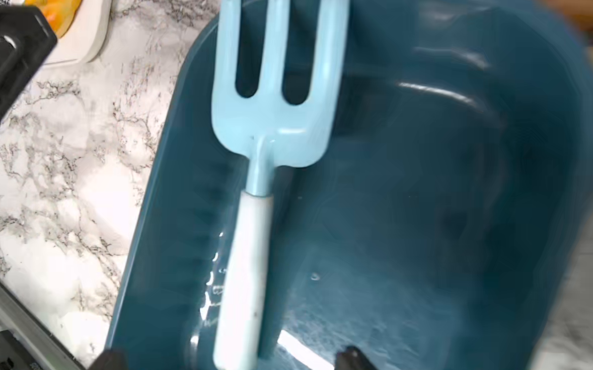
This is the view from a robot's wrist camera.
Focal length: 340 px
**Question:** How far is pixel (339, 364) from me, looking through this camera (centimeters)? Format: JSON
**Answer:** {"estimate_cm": 9.9}

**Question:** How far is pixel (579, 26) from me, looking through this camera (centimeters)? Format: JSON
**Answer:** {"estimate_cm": 16.0}

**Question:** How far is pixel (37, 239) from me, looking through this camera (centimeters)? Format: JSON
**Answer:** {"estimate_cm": 33.5}

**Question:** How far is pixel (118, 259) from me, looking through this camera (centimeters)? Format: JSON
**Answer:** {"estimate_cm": 27.6}

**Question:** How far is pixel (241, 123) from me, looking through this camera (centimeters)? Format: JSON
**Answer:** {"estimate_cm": 16.4}

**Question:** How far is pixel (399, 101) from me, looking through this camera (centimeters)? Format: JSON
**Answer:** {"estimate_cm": 18.9}

